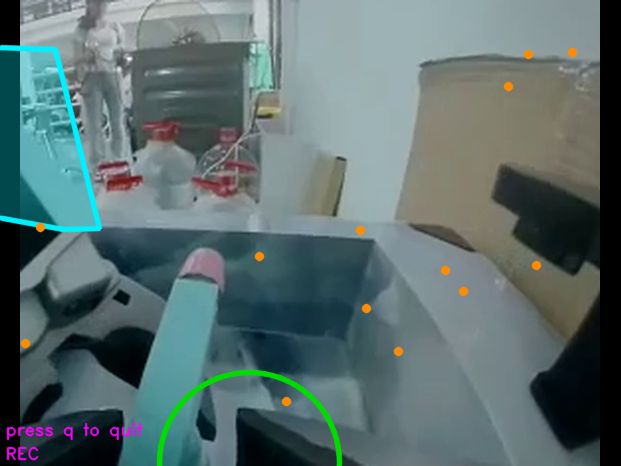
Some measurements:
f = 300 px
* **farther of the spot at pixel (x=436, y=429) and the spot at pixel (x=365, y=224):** The spot at pixel (x=365, y=224).
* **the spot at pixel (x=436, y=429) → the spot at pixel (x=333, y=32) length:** 1.223 m.
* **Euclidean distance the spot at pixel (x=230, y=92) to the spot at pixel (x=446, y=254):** 1.163 m.
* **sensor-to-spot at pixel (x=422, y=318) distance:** 0.227 m.
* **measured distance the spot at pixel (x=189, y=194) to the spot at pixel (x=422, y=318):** 1.039 m.
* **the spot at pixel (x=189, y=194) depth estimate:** 1.089 m.
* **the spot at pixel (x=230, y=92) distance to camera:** 1.198 m.
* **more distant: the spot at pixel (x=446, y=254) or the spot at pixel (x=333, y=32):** The spot at pixel (x=333, y=32).
